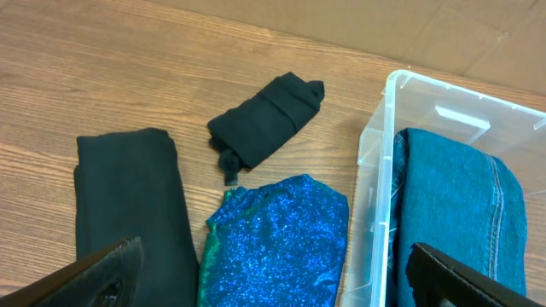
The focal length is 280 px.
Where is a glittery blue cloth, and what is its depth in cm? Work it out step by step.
Location: (275, 247)
Edge pixels: (206, 240), (346, 240)
Size in pixels = 346 - 206 = 140 px
Real size ≈ 17.4 cm
Distance = focal length * real size / size in pixels = 280 * 17.4 / 140 = 34.8 cm
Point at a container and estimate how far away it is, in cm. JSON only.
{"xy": [429, 105], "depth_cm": 42.0}
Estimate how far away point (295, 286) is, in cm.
30.8
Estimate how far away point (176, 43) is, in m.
0.534
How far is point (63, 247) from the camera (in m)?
0.347
